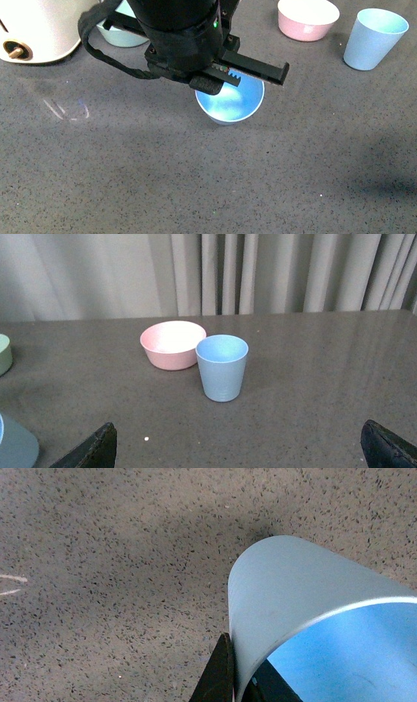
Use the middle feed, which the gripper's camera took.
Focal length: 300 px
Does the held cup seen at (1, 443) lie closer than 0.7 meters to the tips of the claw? yes
